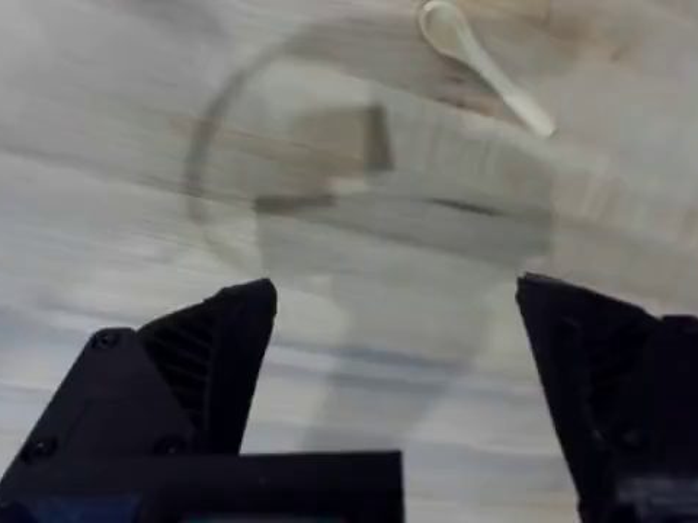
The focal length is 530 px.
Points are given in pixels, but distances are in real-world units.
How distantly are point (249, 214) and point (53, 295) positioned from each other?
12.5cm

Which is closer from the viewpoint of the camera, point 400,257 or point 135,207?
point 135,207

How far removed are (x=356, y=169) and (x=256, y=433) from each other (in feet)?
0.652

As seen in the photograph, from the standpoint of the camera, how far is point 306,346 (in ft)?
1.192

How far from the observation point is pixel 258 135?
0.315 meters

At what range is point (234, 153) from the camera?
31.8 cm

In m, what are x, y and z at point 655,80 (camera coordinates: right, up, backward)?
(0.199, 0.118, -0.330)

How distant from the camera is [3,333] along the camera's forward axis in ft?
1.106

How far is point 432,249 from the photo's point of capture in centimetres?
35.1

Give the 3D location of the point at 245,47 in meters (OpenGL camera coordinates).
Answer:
(-0.057, 0.119, -0.300)

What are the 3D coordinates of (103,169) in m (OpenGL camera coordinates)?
(-0.138, 0.052, -0.313)

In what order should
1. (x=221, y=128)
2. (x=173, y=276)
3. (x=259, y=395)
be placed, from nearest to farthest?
1. (x=221, y=128)
2. (x=173, y=276)
3. (x=259, y=395)

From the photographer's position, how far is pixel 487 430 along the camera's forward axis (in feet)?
1.335

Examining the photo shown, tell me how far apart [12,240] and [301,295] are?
16.7 centimetres

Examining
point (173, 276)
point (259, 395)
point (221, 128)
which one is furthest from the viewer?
point (259, 395)

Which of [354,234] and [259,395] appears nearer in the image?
[354,234]

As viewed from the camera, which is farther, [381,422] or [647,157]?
[381,422]

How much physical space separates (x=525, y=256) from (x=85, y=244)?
0.279 meters

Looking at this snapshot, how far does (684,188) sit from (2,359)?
0.460 meters

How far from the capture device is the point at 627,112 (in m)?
0.335

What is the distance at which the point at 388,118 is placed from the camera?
32.0cm

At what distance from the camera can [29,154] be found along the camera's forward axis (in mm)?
306

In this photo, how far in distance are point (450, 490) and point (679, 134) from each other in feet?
1.036
